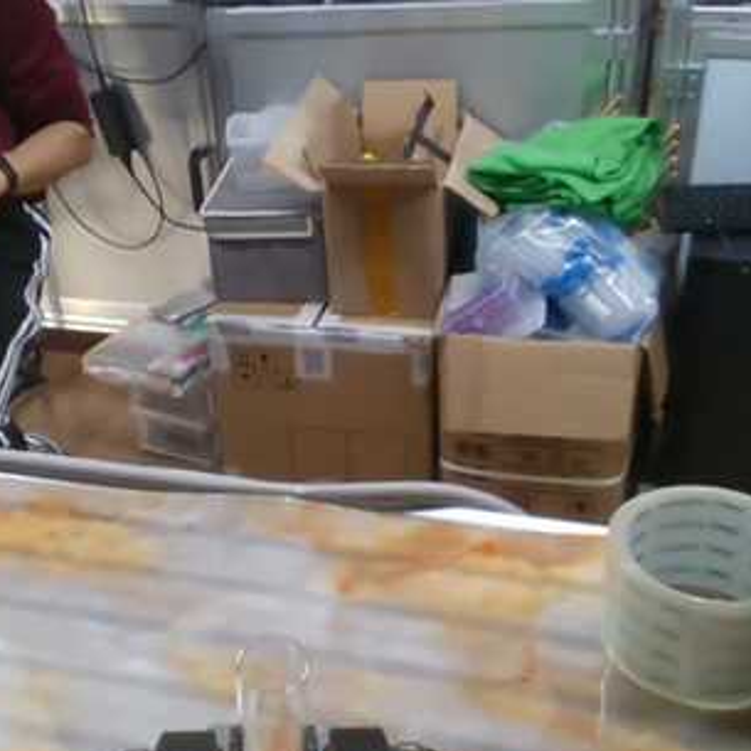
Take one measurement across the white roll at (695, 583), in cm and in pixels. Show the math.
Real size ~ 10.9 cm
Opposite edges: (676, 701), (712, 487)
Size in the image = sqrt((712 - 676)**2 + (701 - 487)**2) = 217 px
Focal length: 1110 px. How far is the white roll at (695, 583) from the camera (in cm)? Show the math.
Distance = focal length * real size / size in the image = 1110 * 10.9 / 217 = 55.8 cm
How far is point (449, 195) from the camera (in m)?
1.745
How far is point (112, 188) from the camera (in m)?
2.268
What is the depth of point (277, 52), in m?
1.950
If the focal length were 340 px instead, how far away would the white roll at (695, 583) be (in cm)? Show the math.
Distance = focal length * real size / size in the image = 340 * 10.9 / 217 = 17.1 cm
